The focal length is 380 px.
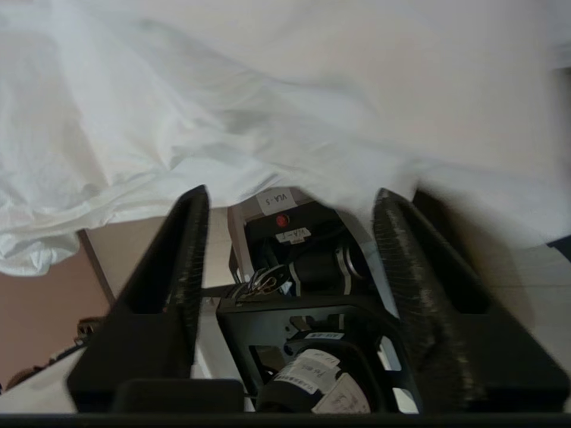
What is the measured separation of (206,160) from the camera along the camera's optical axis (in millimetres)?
438

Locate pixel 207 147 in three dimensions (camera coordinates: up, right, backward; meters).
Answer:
(0.072, -0.084, -0.406)

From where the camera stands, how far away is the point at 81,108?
1.429 feet

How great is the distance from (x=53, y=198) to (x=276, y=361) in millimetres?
354

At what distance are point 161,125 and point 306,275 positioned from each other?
0.590 meters

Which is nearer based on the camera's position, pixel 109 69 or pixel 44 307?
pixel 109 69

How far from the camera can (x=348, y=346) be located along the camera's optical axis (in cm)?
32.7

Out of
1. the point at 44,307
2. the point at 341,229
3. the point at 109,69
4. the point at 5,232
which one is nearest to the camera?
the point at 109,69

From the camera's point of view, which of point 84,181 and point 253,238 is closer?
point 84,181

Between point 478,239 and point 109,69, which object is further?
point 478,239

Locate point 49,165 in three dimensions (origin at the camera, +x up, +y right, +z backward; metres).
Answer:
(0.060, -0.294, -0.460)

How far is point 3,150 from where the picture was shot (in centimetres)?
43.7

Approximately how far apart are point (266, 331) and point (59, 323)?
2.006 metres

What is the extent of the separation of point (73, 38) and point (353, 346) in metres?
0.414

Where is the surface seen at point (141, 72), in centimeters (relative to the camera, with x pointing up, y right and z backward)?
(14.3, -14.5, -37.9)

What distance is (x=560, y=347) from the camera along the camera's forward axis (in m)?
0.893

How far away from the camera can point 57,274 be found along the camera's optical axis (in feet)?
6.477

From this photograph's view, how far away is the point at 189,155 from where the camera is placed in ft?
1.404

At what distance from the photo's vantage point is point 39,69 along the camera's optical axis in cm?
41.7

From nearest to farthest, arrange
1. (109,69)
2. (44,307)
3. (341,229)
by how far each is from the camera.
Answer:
(109,69) < (341,229) < (44,307)

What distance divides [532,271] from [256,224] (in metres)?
0.621

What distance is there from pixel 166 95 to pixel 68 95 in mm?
146

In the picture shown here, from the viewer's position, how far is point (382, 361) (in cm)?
32.7
